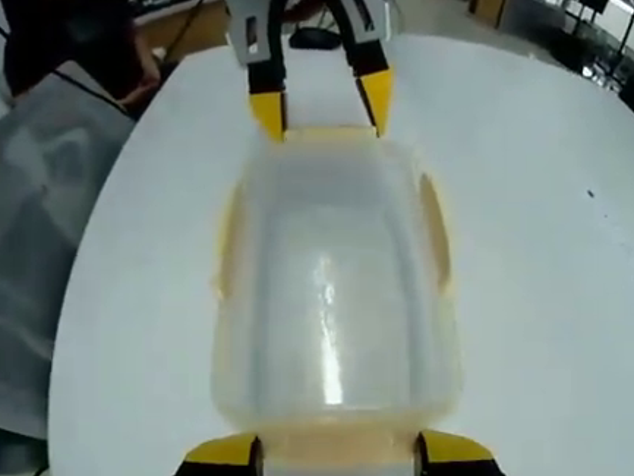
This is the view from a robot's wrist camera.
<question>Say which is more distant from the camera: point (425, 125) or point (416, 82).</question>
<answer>point (416, 82)</answer>
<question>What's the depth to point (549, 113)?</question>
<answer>approximately 374 mm</answer>
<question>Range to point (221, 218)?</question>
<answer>approximately 260 mm</answer>
